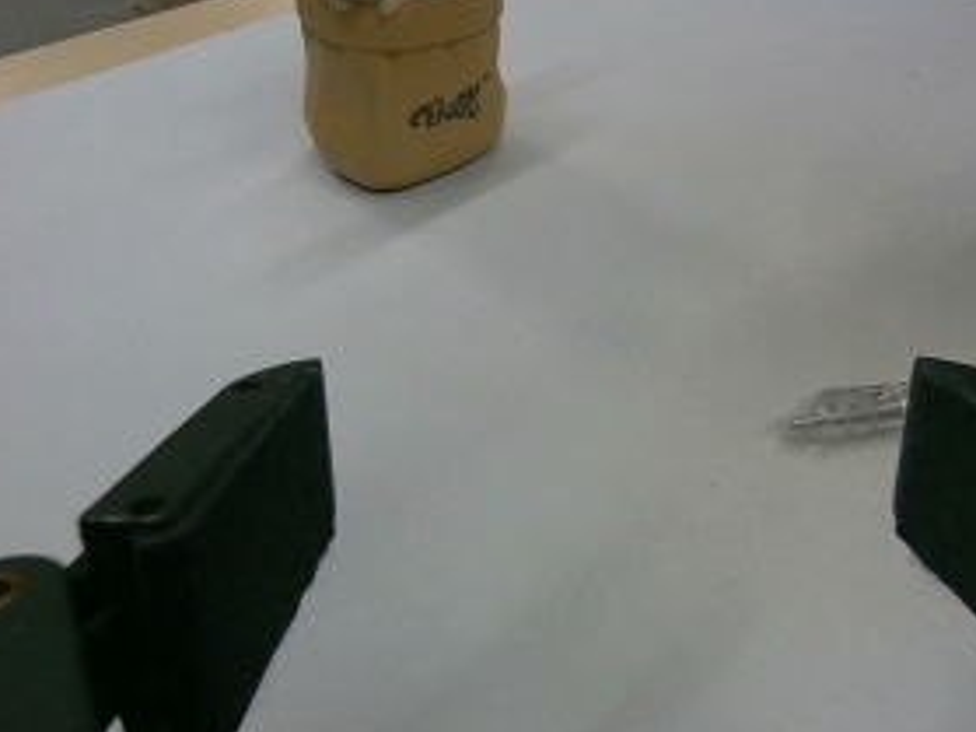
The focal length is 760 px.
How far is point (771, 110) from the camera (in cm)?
37.5
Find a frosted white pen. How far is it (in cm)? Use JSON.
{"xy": [862, 408], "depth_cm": 23.9}
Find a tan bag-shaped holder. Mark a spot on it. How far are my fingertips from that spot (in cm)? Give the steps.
Where the fingertips would meet: at (620, 397), depth ≈ 11.4 cm
Tan bag-shaped holder: at (404, 89), depth ≈ 28.2 cm
Forward = object depth − fingertip depth = 28.2 − 11.4 = 16.8 cm
Right of the fingertips ≈ -6.6 cm
Down from the fingertips ≈ -10.3 cm
Straight-line distance = √(forward² + right² + down²) = √(16.8² + (-6.6)² + (-10.3)²) = 20.8 cm
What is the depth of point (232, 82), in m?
0.373
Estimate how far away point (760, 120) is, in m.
0.368
